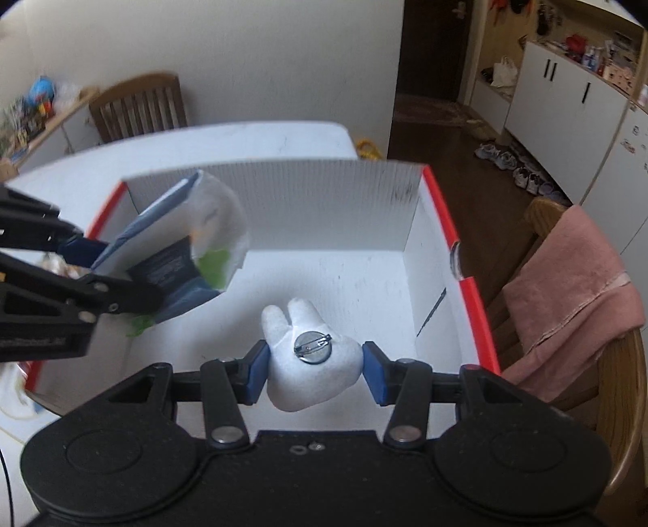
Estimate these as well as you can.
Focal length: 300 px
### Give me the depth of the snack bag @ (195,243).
16.0 cm

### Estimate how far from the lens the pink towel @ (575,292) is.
30.0 cm

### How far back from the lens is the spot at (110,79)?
84.5 cm

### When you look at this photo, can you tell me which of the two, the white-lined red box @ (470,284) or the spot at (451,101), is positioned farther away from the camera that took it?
the spot at (451,101)

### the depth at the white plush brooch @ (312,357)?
12.8 cm

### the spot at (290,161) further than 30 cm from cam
no

